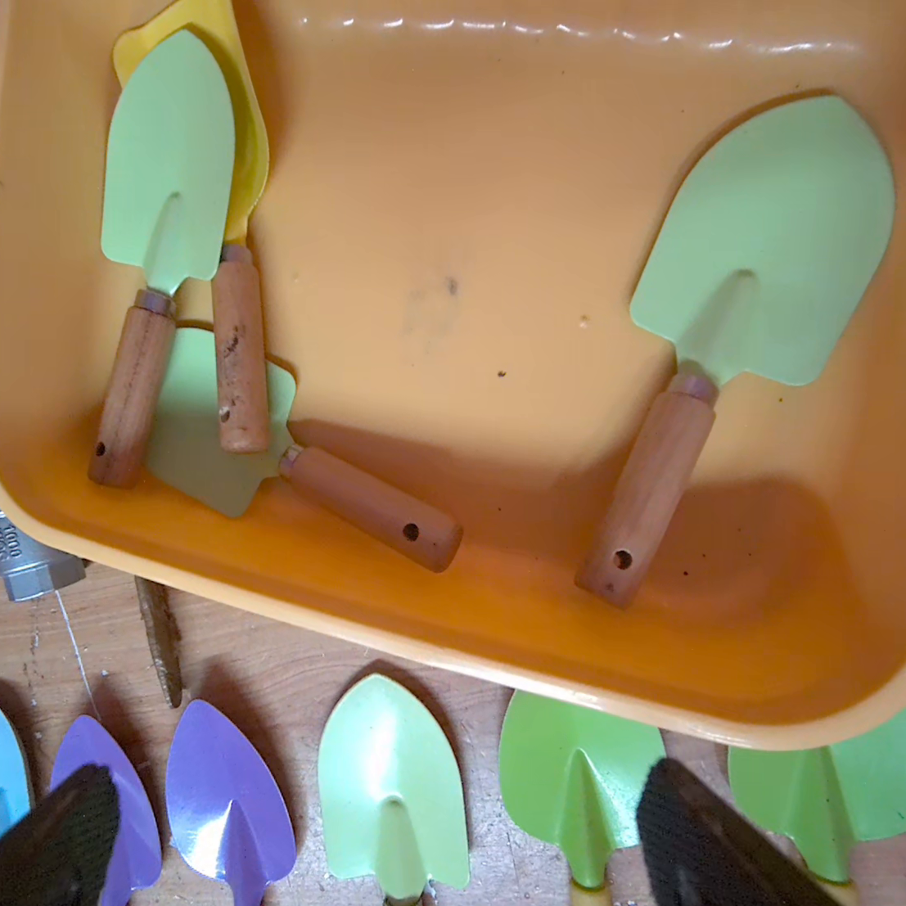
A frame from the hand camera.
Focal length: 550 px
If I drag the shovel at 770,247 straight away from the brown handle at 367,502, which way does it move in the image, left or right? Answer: right
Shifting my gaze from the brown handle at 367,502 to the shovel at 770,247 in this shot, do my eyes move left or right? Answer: right
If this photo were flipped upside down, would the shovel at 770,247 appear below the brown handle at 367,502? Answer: yes
